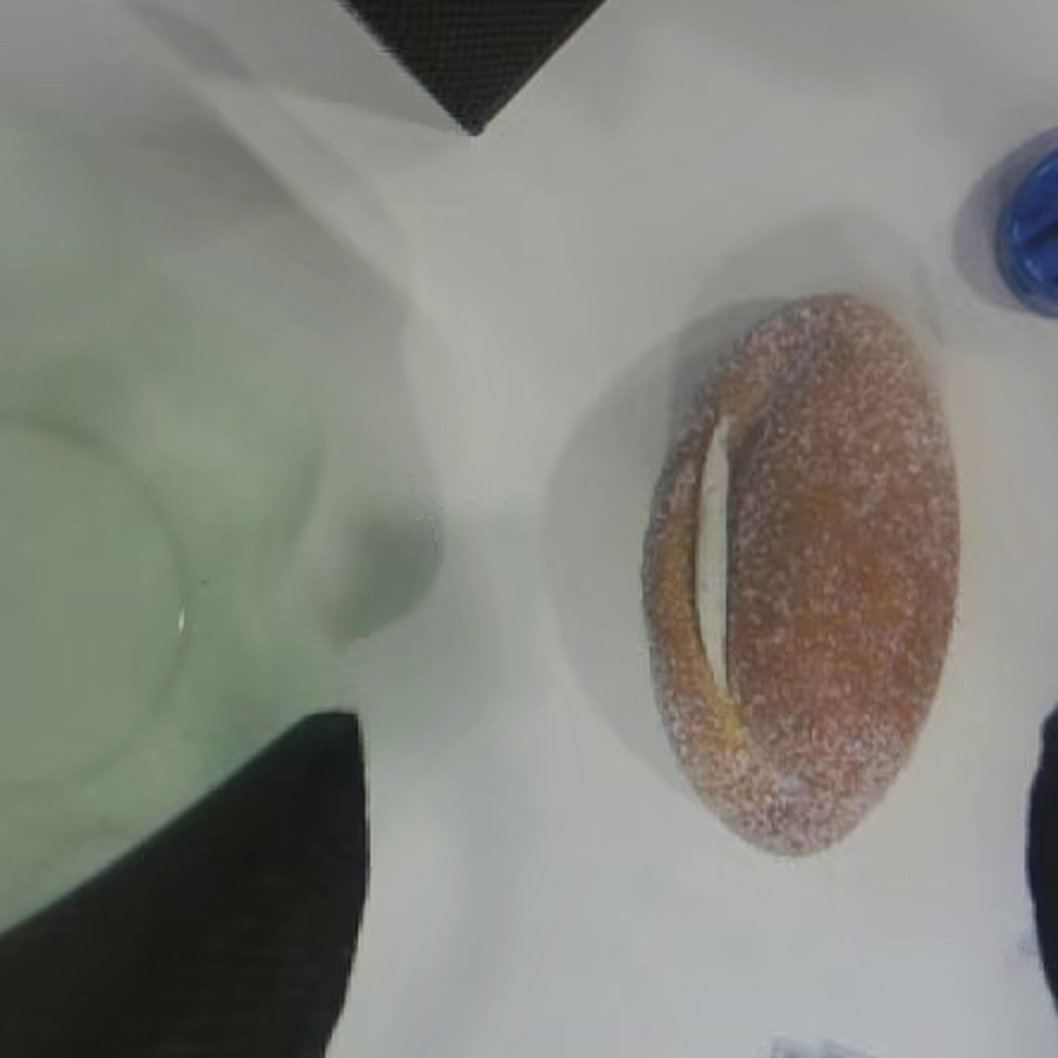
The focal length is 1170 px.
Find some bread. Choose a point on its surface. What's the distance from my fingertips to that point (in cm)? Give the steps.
Where the fingertips would meet: pixel (699, 792), depth ≈ 12.0 cm
Bread: pixel (796, 712), depth ≈ 21.5 cm
Forward = object depth - fingertip depth = 21.5 - 12.0 = 9.5 cm
Right of the fingertips ≈ 1.9 cm
Down from the fingertips ≈ 1.0 cm
Distance = √(forward² + right² + down²) = √(9.5² + 1.9² + 1.0²) = 9.7 cm
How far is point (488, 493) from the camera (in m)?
0.282
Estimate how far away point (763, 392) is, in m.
0.230
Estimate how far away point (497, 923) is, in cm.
28.0
